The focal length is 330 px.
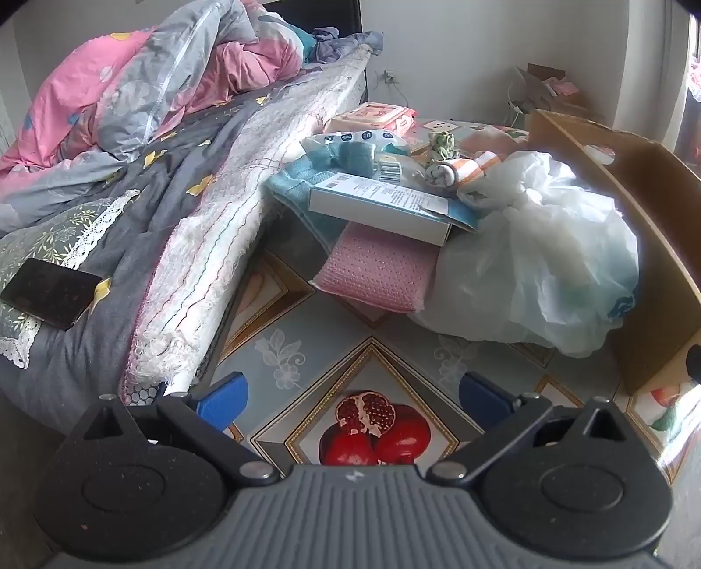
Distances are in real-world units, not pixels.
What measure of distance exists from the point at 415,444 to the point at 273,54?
118.2cm

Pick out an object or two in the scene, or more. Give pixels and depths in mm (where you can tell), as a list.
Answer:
- flat white carton (381, 206): 244 mm
- white plastic bag (539, 258): 208 mm
- bed (132, 184)
- pink knitted cloth (379, 276): 252 mm
- teal cloth (298, 175): 349 mm
- dark phone (48, 298)

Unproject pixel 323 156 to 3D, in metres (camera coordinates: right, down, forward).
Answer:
(-0.038, -0.165, 0.354)

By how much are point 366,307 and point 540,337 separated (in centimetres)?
15.9

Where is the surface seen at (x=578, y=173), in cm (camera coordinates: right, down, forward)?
(25.4, -14.3, 28.9)

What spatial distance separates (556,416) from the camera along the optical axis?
0.248 ft

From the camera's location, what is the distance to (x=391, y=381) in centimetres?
25.7

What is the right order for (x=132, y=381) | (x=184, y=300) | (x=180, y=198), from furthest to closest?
(x=180, y=198), (x=184, y=300), (x=132, y=381)

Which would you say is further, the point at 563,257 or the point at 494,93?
the point at 494,93

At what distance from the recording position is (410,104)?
1.80 m

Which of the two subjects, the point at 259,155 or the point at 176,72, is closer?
the point at 259,155

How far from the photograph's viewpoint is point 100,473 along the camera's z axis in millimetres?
46

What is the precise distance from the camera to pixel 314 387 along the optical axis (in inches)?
10.16

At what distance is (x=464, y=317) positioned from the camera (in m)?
0.24

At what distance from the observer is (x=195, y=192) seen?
1.292 ft

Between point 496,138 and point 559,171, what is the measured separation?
17.4 cm

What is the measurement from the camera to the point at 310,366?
0.886ft

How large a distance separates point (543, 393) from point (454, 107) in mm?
2075
